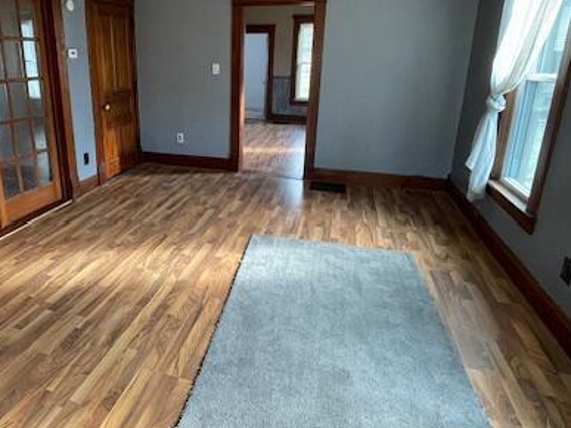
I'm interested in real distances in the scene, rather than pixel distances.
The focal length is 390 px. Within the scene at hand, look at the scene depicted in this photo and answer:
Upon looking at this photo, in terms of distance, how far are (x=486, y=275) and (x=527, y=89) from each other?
1.35 meters

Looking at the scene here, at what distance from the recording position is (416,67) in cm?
414

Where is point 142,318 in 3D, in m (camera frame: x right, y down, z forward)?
(-0.82, 0.58, 2.17)

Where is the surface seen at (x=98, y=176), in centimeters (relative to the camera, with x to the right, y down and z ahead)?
(-210, -42, 400)

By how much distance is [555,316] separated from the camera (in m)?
2.37

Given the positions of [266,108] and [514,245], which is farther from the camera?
[266,108]

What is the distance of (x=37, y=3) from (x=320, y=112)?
10.0 ft

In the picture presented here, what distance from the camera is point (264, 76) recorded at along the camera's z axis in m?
8.69

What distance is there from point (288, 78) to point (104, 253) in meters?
6.29

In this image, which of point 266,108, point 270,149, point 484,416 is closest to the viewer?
point 484,416

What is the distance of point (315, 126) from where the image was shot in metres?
4.47

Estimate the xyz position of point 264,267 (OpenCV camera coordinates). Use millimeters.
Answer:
(-171, 356, 2773)

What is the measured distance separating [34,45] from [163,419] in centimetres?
316

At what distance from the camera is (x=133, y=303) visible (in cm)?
228

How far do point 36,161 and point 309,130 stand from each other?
9.49 ft

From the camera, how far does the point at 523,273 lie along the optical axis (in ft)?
8.99

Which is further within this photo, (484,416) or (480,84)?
(480,84)

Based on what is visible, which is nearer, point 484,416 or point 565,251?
point 484,416

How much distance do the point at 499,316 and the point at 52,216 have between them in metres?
3.46

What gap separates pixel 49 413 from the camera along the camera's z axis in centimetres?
157

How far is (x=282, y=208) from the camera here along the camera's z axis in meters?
3.83

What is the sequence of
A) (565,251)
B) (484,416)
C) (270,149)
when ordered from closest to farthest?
(484,416) → (565,251) → (270,149)

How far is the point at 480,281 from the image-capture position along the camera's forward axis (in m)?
2.86
